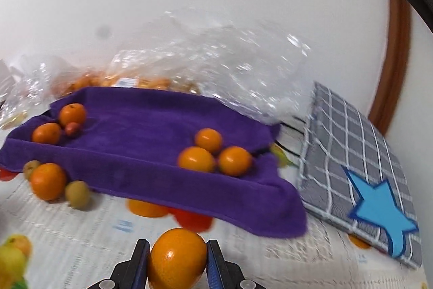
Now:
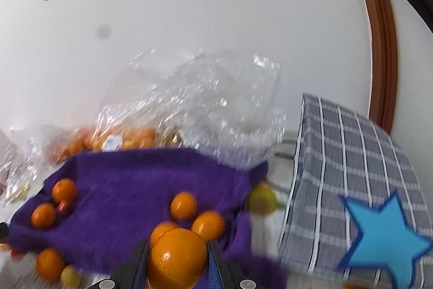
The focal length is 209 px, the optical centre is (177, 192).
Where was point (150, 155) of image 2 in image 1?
[170, 97]
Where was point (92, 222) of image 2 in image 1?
[103, 145]
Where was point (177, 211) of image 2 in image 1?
[202, 142]
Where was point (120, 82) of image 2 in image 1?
[145, 30]
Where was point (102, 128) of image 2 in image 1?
[115, 70]
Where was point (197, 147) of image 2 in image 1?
[218, 98]
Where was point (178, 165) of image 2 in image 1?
[195, 112]
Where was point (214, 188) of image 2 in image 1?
[232, 136]
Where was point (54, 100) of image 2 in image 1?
[66, 39]
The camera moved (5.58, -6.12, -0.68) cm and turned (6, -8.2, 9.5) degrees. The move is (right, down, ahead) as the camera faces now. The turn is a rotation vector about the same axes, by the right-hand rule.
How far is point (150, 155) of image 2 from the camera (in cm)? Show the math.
Same point in image 1: (170, 97)
Lens distortion: too large to triangulate
Depth ≈ 34.9 cm
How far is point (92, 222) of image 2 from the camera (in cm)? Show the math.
Same point in image 1: (103, 145)
Lens distortion: too large to triangulate
Depth ≈ 27.4 cm
